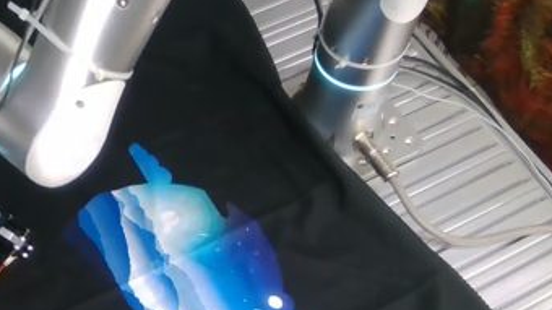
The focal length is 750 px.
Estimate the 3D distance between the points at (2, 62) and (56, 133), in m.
0.089
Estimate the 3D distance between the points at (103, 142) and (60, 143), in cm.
6.4
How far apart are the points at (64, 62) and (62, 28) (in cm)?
2.8
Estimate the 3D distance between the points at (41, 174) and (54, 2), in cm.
15.1
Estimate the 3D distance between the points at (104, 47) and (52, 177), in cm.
12.9
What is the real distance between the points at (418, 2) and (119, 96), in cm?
48.1
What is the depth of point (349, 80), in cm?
107.1
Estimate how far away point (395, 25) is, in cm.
97.7
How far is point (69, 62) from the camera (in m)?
0.648
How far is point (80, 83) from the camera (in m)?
0.654
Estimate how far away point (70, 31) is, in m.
0.638
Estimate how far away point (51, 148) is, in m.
0.669
